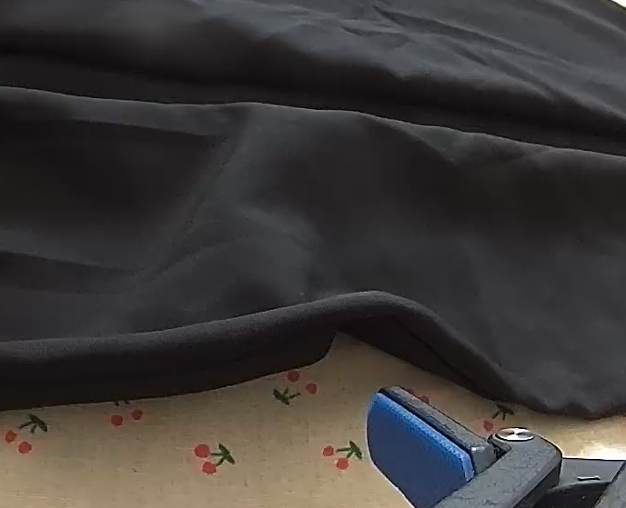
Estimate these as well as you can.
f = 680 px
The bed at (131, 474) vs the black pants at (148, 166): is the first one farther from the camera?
no

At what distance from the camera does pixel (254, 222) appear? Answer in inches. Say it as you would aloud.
ten inches

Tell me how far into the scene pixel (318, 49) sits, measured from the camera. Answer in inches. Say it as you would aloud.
thirteen inches

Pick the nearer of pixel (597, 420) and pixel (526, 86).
pixel (597, 420)

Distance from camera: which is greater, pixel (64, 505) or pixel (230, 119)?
pixel (230, 119)

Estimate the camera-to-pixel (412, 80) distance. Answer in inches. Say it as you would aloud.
thirteen inches

